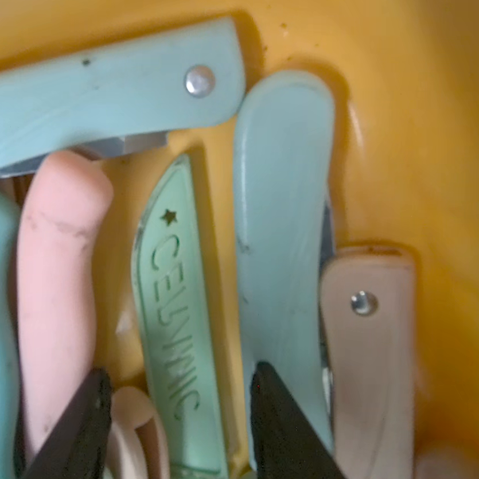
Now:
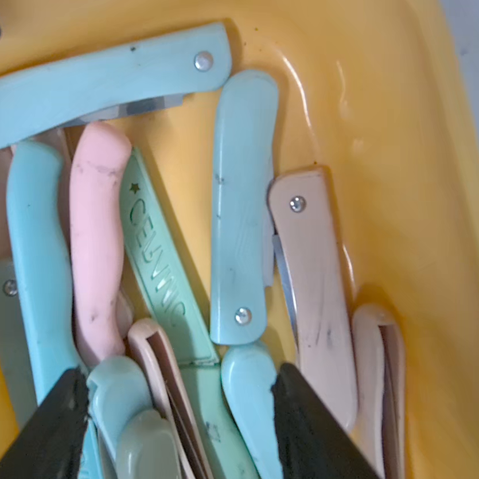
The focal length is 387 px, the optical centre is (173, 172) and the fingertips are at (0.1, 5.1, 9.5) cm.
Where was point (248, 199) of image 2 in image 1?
[291, 276]
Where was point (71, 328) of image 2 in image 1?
[14, 448]
